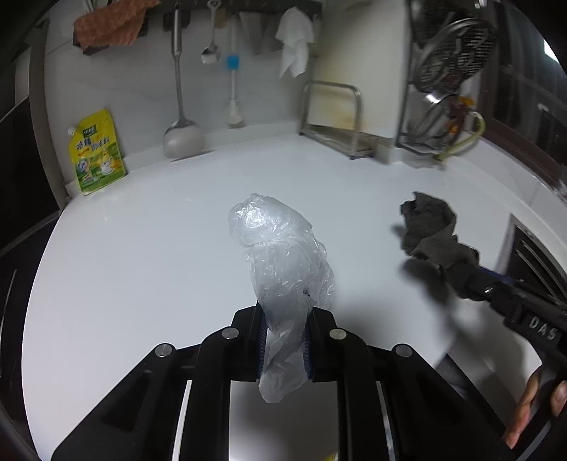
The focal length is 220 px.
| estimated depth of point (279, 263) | 10.2 centimetres |
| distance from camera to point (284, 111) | 54.1 centimetres |
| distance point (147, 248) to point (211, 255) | 9.1 centimetres |
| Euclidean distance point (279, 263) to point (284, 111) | 57.3 centimetres |
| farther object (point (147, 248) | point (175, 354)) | point (147, 248) |
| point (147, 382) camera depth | 5.1 centimetres |
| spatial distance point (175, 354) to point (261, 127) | 58.1 centimetres |
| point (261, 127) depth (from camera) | 53.4 centimetres |
